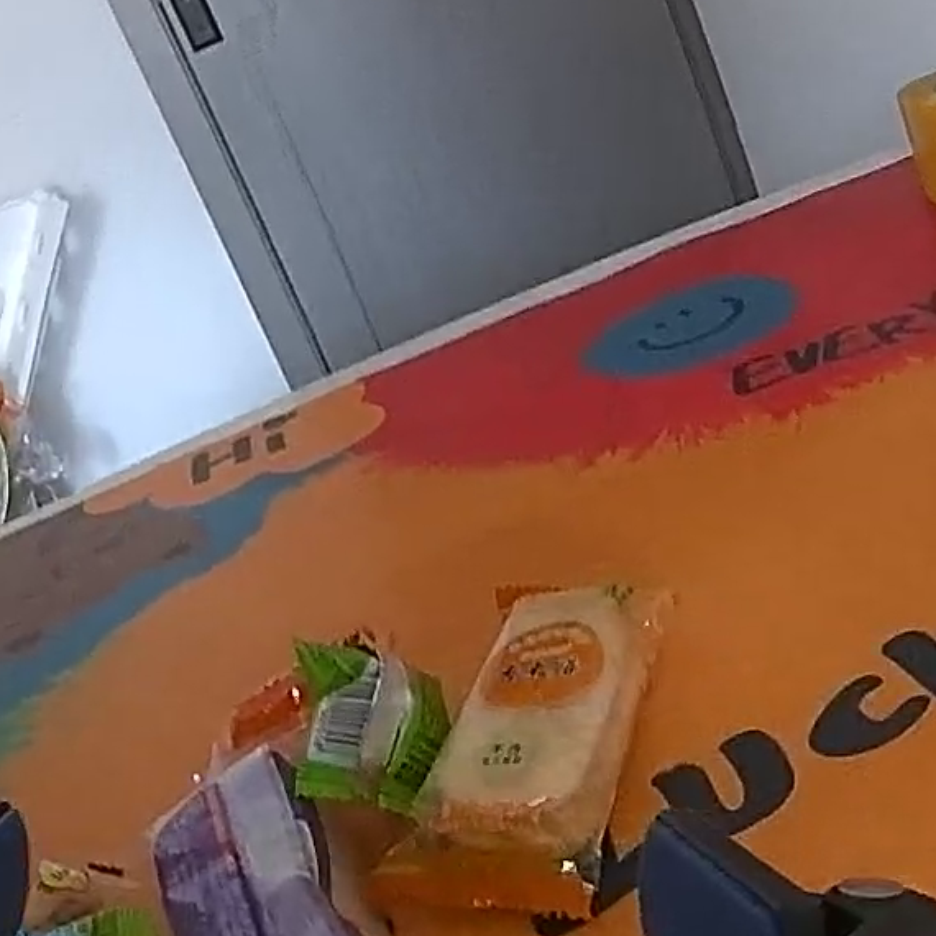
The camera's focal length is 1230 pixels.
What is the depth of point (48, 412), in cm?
203.3
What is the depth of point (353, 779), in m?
0.272
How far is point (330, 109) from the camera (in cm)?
188.4
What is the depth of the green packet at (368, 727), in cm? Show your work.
Real size ≈ 3.3 cm
Edges: (309, 726), (447, 730)
Size in pixels = sqrt((447 - 309)^2 + (730 - 726)^2) = 138 px
Depth = focal length * real size / size in pixels = 1230 * 3.3 / 138 = 29.4 cm
